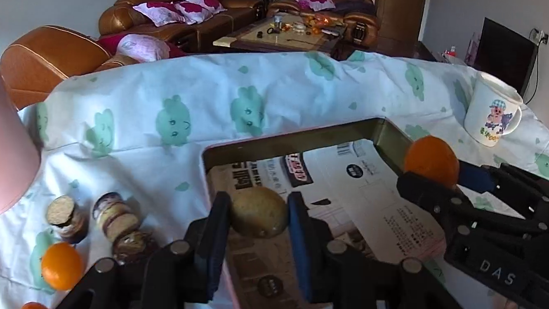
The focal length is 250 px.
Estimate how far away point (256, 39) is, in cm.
167.3
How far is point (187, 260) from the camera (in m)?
0.07
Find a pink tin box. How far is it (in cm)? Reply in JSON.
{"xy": [220, 179], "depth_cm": 22.5}
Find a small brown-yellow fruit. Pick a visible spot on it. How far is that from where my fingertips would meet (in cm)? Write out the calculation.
Where the fingertips would meet: at (257, 201), depth ≈ 13.1 cm
Small brown-yellow fruit: at (260, 211), depth ≈ 10.5 cm
Forward = object depth − fingertip depth = 10.5 − 13.1 = -2.6 cm
Right of the fingertips ≈ 0.1 cm
Down from the fingertips ≈ -0.2 cm
Distance = √(forward² + right² + down²) = √((-2.6)² + 0.1² + (-0.2)²) = 2.6 cm
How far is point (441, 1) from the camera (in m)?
2.78
